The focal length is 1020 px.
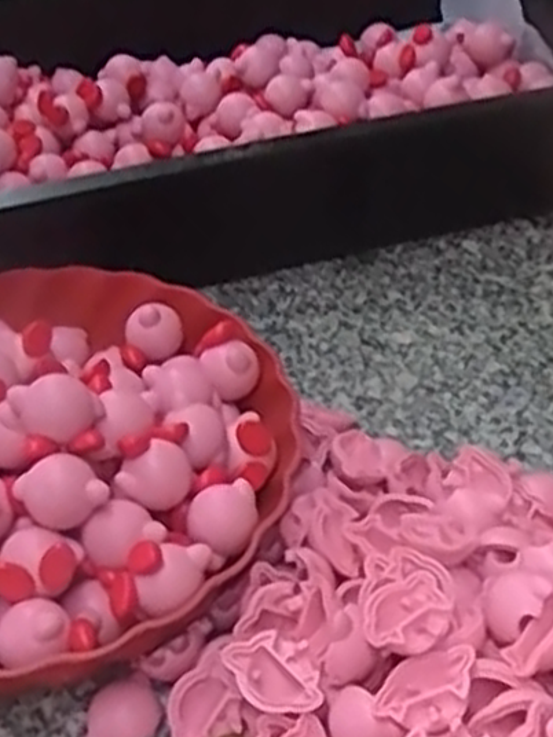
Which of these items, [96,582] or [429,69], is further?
[429,69]

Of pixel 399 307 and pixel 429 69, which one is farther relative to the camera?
pixel 429 69

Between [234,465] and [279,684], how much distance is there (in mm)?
104

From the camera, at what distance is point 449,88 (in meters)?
0.669

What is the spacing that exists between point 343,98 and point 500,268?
149 millimetres

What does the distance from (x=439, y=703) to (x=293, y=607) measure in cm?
7.1

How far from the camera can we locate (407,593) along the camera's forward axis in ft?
1.196

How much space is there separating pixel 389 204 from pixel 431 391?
0.129 meters

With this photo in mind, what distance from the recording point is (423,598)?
0.364 metres

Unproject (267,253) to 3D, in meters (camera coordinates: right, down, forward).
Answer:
(-0.005, -0.066, 0.590)

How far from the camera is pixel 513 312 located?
57.5 centimetres

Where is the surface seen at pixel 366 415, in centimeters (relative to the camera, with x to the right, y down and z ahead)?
(4.5, 2.4, 51.2)

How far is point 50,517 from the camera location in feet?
1.280

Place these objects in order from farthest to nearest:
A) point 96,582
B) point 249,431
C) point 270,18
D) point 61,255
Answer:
point 270,18 → point 61,255 → point 249,431 → point 96,582

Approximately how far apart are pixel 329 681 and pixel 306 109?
401 mm

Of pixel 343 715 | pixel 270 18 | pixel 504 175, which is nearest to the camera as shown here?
pixel 343 715

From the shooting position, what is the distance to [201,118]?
68.1 cm

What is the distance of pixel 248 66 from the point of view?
68.3cm

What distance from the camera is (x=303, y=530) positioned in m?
0.420

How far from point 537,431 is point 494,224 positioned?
0.579 feet

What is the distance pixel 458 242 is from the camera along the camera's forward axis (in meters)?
0.624

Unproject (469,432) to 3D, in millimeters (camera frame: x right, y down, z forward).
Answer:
(95, 32, 507)

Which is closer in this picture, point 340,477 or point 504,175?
point 340,477
